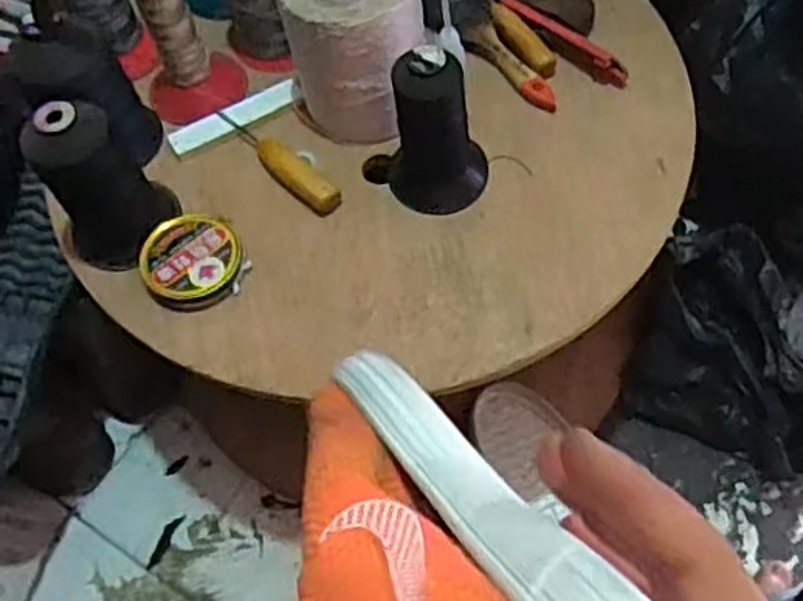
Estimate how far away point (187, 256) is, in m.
0.643
